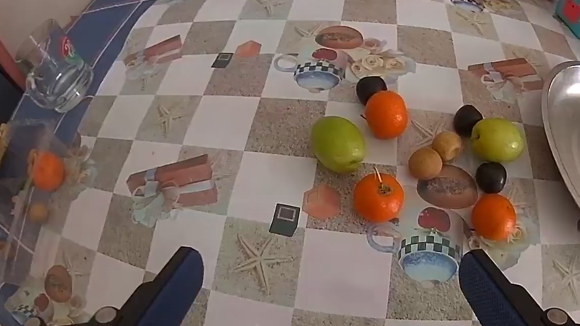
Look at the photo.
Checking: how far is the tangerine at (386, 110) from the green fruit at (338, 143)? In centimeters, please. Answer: Somewhere around 4.8 cm.
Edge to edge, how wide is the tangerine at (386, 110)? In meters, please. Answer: roughly 0.034 m
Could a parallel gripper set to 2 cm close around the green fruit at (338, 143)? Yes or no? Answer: No.
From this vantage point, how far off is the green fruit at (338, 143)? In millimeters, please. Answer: Close to 228 mm.
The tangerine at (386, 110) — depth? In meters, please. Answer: Somewhere near 0.239 m.
